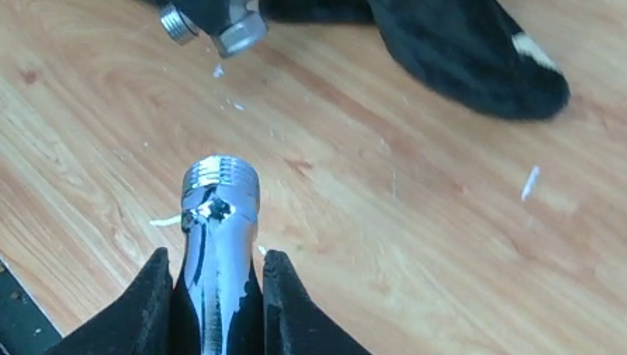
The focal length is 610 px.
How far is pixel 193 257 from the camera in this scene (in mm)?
128

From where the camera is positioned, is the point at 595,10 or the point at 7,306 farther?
the point at 595,10

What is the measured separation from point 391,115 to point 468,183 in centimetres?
7.7

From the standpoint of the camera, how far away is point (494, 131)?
447 mm

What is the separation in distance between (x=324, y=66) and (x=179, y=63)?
123 millimetres

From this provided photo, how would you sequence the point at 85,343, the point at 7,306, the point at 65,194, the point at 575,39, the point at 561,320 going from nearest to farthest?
the point at 85,343
the point at 561,320
the point at 7,306
the point at 65,194
the point at 575,39

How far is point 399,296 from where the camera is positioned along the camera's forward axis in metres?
0.391

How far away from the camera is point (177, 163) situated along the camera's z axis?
0.456 meters

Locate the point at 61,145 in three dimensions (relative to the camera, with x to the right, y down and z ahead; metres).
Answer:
(-0.206, -0.026, 0.474)

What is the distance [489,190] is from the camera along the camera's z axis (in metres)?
0.423

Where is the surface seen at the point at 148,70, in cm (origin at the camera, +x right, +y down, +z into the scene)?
(-14.1, -9.1, 50.5)

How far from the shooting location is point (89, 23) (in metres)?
0.540

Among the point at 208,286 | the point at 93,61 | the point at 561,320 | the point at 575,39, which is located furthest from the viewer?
the point at 93,61

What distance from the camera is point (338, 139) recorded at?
0.454m

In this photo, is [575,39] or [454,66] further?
[575,39]

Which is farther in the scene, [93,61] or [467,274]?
[93,61]

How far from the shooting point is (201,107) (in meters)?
0.481

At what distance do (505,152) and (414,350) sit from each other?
15.6 cm

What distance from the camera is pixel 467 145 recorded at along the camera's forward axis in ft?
1.451

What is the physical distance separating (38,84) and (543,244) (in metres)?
0.420

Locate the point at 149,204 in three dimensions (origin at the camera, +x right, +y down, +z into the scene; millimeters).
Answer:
(-122, 20, 440)

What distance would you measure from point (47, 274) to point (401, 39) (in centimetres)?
31.0

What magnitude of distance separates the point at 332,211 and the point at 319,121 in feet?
0.252
